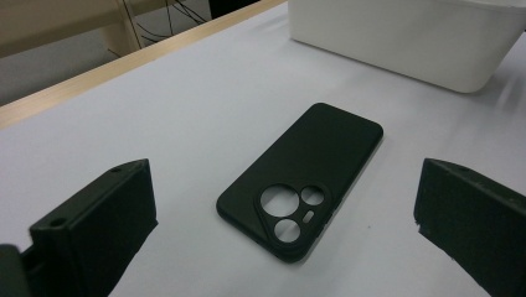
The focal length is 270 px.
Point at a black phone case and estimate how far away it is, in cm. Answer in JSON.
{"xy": [320, 152], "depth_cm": 24.4}
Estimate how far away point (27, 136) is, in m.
0.28
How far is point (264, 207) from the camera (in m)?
0.21
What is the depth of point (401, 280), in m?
0.17
